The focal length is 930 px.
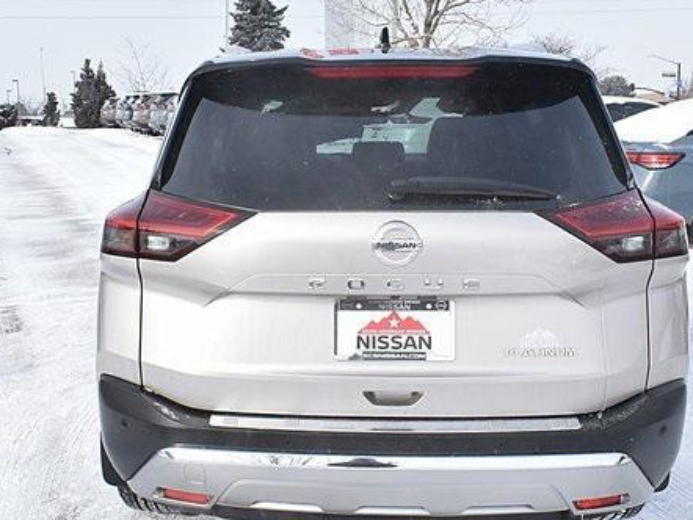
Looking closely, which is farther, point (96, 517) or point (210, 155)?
point (96, 517)

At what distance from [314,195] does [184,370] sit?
0.65 meters

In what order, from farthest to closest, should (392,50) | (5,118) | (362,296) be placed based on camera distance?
(5,118)
(392,50)
(362,296)

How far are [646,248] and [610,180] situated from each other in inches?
9.4

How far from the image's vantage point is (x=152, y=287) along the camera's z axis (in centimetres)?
282

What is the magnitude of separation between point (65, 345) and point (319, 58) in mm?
3897

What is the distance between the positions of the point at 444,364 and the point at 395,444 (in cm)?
27

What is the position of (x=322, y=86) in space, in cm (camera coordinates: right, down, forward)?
(-8, -55, 296)

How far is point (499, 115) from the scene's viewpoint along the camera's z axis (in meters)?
2.96

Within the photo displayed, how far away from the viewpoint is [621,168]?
3008 mm

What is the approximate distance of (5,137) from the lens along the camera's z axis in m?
43.0

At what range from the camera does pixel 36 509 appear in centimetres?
365

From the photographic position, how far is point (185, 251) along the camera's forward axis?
9.06 feet

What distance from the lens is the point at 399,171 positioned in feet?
9.23

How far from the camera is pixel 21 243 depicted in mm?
10659

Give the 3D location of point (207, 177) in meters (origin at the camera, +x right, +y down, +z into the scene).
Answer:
(-0.43, -0.25, 2.87)

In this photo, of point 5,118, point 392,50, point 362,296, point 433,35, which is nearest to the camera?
point 362,296

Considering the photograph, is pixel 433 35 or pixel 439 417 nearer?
pixel 439 417

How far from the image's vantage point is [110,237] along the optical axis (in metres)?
2.96

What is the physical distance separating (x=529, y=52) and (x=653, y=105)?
49.2 feet

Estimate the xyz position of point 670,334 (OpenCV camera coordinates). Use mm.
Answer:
(1004, 232, 2944)

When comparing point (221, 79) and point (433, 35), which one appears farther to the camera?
point (433, 35)

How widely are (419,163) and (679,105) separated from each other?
929cm
